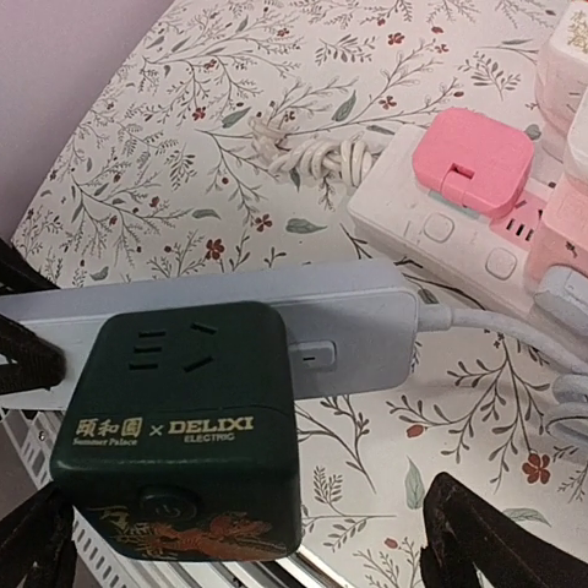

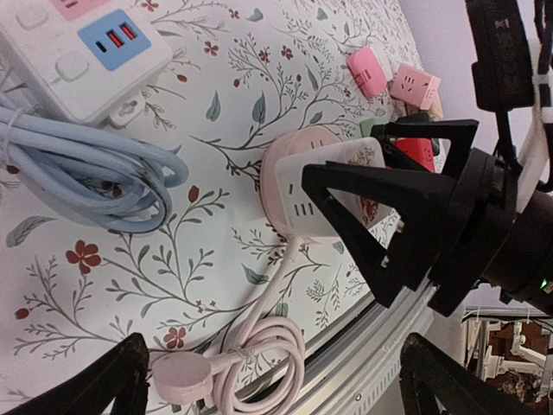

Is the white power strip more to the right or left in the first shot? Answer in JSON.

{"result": "right"}

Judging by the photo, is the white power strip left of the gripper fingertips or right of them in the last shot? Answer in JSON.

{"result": "left"}

